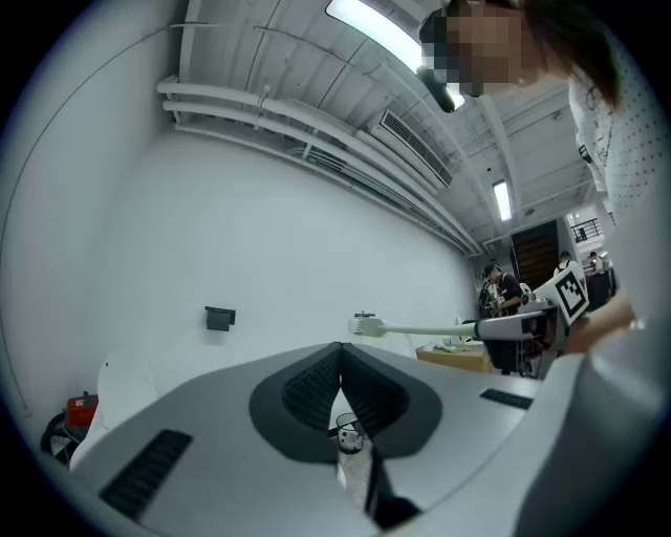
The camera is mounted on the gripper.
- What's the depth of pixel (269, 264) in this frame?
A) 1.7 feet B) 3.6 feet
- B
- Could you check which is nearer to the camera, pixel (325, 272) or pixel (434, 269)?
A) pixel (434, 269) B) pixel (325, 272)
- B
- Pixel (293, 193) — depth?
A) 4.4 feet B) 7.2 feet
- A
- Check the photo: how much farther is pixel (456, 163) than pixel (273, 349)?
A) 2.8 feet B) 1.7 feet C) 4.8 feet D) 1.0 feet
- B
- Along the viewing direction, how far away is pixel (384, 160)?
A) 2.7 feet B) 4.4 feet
- B
- How far is pixel (269, 264) from pixel (456, 163)?
A) 7.9 feet B) 11.2 feet
- A
